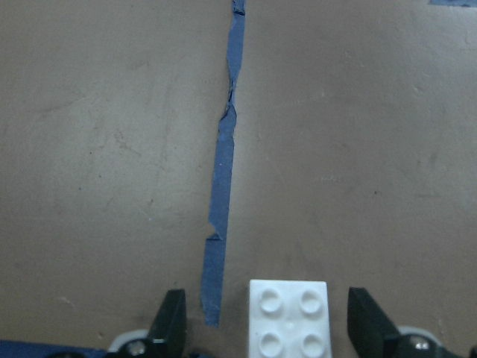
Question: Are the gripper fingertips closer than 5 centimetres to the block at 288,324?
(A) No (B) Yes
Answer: B

